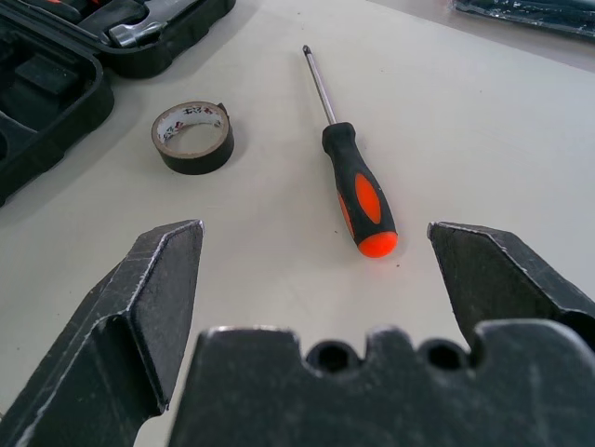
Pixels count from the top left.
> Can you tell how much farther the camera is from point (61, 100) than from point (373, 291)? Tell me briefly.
It's 6.5 centimetres farther away.
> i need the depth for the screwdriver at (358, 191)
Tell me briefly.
Roughly 21.5 centimetres from the viewpoint.
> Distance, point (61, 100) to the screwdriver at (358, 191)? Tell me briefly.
Roughly 22.9 centimetres.
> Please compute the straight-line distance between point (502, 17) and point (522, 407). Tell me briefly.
They're about 37.3 centimetres apart.
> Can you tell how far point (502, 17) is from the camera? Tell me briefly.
32.0 centimetres, roughly.
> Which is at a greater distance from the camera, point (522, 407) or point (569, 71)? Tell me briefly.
Point (569, 71) lies farther out.
